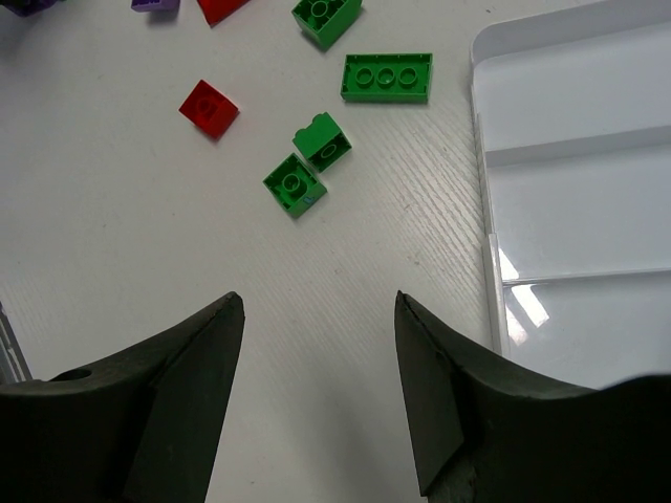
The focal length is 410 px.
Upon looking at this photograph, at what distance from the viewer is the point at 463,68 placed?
0.292 metres

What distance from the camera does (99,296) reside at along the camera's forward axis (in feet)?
1.171

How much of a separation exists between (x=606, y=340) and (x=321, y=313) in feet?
0.602

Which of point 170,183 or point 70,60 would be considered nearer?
point 170,183

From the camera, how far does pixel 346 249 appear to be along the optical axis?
0.301 metres

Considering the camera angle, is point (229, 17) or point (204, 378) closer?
point (204, 378)

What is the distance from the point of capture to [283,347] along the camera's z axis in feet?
1.004

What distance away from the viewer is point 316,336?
30.0cm

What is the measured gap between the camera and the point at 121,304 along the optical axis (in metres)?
0.350

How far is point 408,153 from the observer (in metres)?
0.297

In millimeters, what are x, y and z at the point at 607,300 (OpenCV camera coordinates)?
(167, 26, 249)

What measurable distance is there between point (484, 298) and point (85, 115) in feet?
1.276

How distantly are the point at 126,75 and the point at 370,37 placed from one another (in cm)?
22.9

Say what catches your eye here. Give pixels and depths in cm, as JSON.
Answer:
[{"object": "tray", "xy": [587, 199], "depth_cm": 25.9}]

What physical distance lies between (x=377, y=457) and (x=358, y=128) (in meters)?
0.236

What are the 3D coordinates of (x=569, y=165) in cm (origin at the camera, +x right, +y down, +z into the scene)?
(15.2, -6.0, 26.4)

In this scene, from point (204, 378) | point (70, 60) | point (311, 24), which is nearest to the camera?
point (204, 378)

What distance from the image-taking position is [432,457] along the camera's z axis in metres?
0.095
